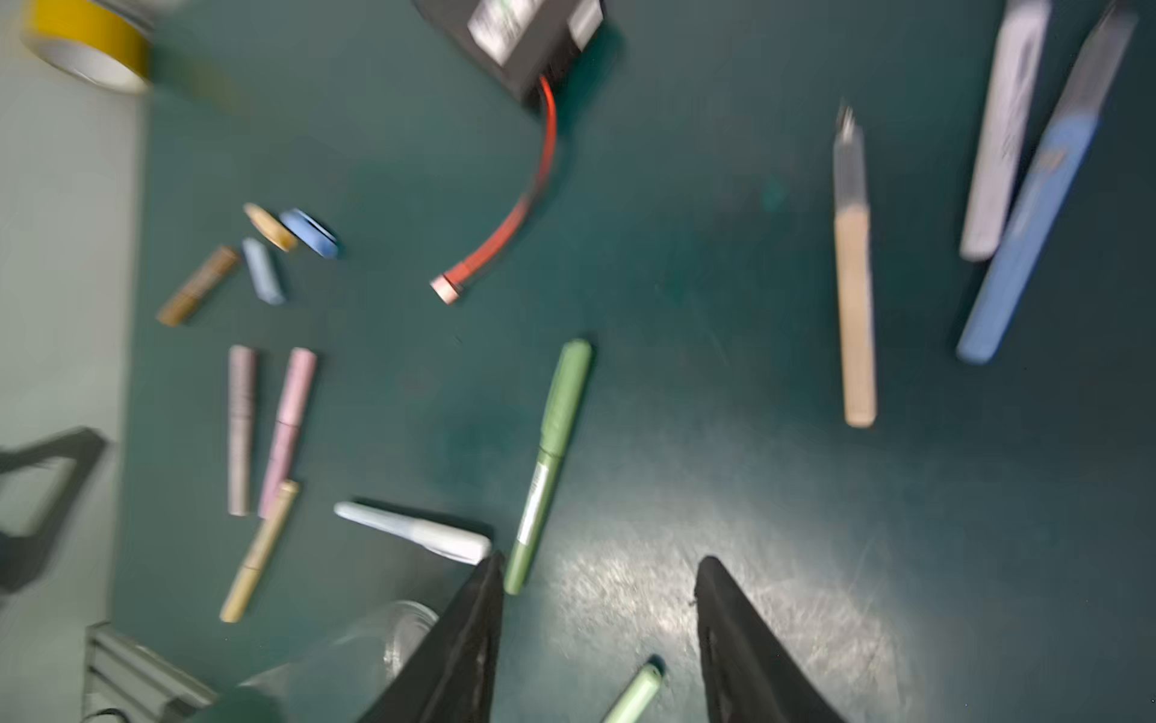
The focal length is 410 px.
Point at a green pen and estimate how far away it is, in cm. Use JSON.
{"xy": [572, 370], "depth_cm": 21.3}
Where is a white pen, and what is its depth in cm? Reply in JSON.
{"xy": [463, 546], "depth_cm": 23.8}
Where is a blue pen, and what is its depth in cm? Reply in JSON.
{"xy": [1069, 131], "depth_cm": 13.8}
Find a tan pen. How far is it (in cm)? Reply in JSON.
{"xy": [254, 561], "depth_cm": 33.4}
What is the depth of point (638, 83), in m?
0.218
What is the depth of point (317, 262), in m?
0.337
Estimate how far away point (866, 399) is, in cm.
15.9
